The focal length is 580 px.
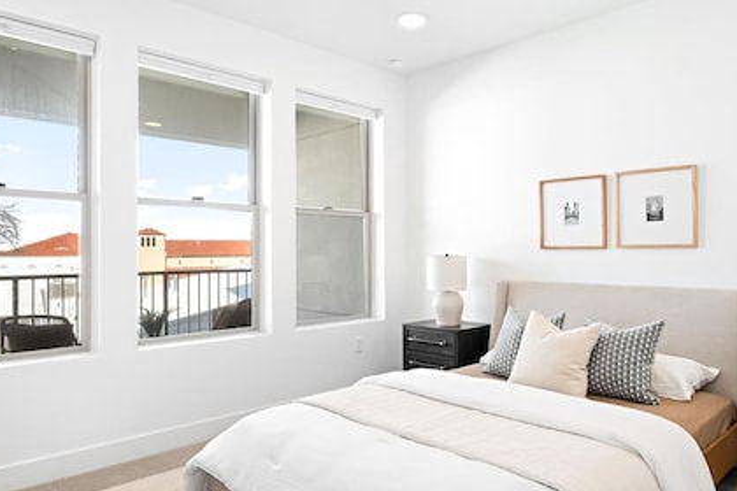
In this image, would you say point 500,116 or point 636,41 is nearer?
point 636,41

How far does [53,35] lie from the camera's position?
11.2ft

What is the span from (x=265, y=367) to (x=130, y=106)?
6.22 feet

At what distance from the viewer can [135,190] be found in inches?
143

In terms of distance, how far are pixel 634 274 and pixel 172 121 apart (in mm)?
3160

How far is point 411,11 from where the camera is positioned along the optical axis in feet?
12.3

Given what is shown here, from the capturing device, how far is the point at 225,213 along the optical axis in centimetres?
418

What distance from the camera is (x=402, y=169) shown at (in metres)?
5.01

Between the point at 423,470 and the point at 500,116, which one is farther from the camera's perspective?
the point at 500,116

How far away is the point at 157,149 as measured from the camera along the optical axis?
3.90 m

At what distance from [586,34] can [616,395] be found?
240 centimetres

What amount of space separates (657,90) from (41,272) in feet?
12.3

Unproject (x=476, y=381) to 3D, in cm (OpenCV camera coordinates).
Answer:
(55, 68, 282)

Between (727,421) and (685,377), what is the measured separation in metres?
0.29

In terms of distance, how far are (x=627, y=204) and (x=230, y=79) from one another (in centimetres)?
278

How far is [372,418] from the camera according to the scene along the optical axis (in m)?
2.42

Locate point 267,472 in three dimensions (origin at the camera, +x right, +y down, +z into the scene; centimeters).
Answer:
(-38, 88, 225)

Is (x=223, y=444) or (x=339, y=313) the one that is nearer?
(x=223, y=444)

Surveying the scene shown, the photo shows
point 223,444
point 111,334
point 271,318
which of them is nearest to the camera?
point 223,444

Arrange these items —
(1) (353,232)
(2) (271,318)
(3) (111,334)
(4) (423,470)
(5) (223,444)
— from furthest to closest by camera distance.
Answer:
1. (1) (353,232)
2. (2) (271,318)
3. (3) (111,334)
4. (5) (223,444)
5. (4) (423,470)

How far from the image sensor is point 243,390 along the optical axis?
4.03m

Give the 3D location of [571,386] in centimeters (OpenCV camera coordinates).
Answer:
(102, 71, 277)

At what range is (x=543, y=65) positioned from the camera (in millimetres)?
3992
